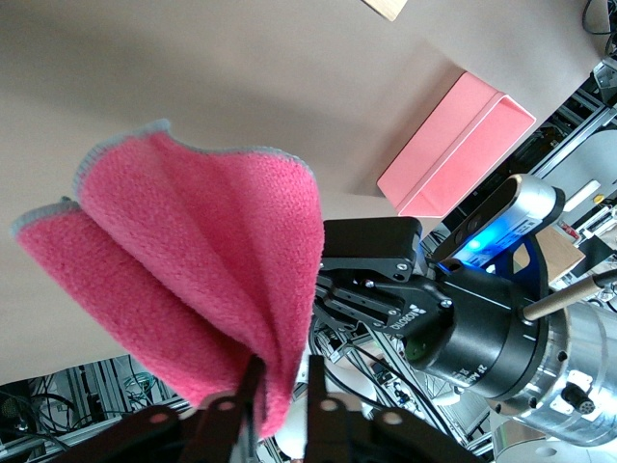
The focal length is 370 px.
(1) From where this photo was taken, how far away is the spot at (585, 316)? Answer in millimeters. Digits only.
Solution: 248
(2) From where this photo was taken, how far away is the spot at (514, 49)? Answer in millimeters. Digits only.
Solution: 794
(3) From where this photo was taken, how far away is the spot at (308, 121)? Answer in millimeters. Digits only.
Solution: 622
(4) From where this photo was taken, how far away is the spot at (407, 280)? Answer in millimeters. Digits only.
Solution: 241
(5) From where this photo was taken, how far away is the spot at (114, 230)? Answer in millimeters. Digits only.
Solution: 143
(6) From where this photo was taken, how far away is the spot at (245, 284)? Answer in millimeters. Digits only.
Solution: 154
